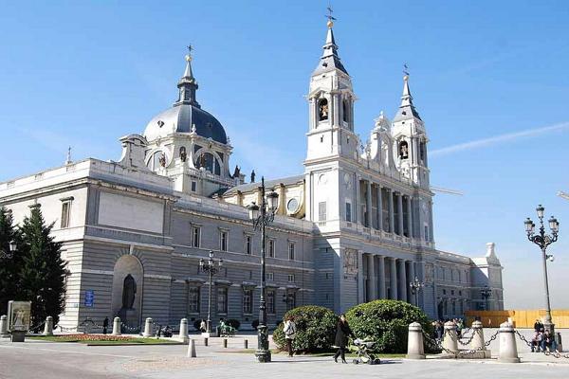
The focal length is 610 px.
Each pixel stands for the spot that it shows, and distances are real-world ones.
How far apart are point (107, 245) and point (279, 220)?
76.3 ft

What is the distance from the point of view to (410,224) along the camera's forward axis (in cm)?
7981

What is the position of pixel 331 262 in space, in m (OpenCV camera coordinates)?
(4.96, 7.76, 64.06)

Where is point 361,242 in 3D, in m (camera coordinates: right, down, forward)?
(8.59, 5.85, 67.38)

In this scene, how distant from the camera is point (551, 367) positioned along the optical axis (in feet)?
66.5

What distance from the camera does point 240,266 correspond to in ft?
183

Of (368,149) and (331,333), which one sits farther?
(368,149)

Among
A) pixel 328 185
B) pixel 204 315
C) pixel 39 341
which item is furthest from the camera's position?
pixel 328 185

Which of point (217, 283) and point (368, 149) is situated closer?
point (217, 283)

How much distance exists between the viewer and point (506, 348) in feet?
72.2

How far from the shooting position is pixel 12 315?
31297 millimetres

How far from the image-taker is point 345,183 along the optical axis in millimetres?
66000

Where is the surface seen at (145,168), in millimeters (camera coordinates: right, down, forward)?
(-10731, -1648, 46844)

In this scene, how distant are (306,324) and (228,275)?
28.4 meters

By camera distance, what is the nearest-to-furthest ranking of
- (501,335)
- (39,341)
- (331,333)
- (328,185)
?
(501,335) < (331,333) < (39,341) < (328,185)

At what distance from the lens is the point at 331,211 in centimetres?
6512

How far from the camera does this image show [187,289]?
50.0 m

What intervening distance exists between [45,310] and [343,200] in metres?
35.4

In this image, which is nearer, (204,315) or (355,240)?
(204,315)

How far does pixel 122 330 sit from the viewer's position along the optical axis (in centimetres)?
4091

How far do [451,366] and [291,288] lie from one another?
41.7 m

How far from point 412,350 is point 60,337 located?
20238 millimetres

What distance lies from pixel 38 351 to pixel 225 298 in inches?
1142
